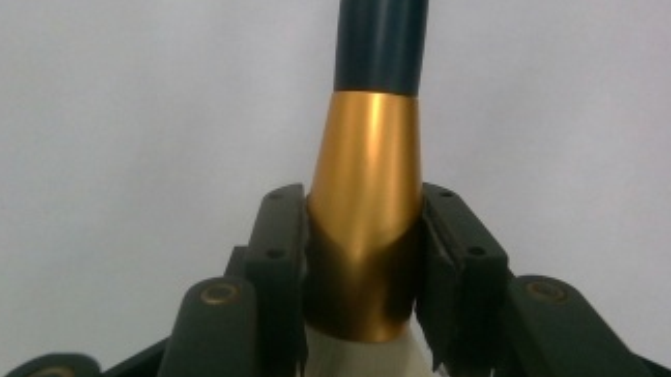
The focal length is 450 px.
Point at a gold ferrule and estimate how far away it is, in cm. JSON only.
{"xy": [365, 195], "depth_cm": 7.4}
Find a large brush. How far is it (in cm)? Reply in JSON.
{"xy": [373, 131], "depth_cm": 7.4}
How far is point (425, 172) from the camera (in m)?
0.16
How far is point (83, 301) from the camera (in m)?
0.13
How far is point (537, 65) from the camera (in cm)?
17.2
